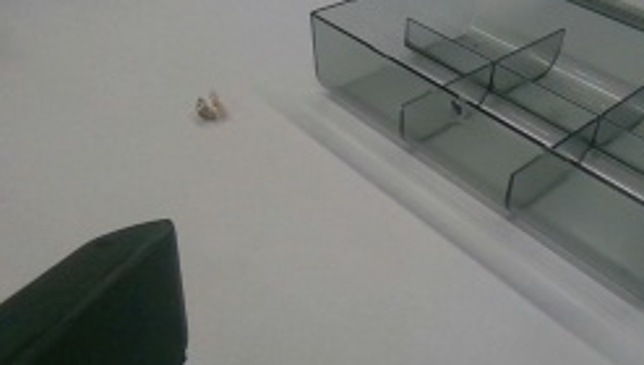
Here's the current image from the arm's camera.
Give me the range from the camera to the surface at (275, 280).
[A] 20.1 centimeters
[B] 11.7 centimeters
[A] 20.1 centimeters
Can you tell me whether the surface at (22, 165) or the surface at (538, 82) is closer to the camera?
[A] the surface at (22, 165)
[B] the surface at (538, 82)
[A] the surface at (22, 165)
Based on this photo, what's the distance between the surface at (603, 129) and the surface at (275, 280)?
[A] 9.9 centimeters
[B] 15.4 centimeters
[B] 15.4 centimeters
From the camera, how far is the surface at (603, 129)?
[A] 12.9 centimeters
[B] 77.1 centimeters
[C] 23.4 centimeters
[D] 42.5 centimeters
[C] 23.4 centimeters
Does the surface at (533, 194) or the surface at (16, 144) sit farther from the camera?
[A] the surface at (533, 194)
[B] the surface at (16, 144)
[B] the surface at (16, 144)
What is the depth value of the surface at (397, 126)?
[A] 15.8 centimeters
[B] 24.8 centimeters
[B] 24.8 centimeters
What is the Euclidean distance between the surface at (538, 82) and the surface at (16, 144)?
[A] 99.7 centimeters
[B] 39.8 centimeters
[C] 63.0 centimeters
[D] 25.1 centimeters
[D] 25.1 centimeters
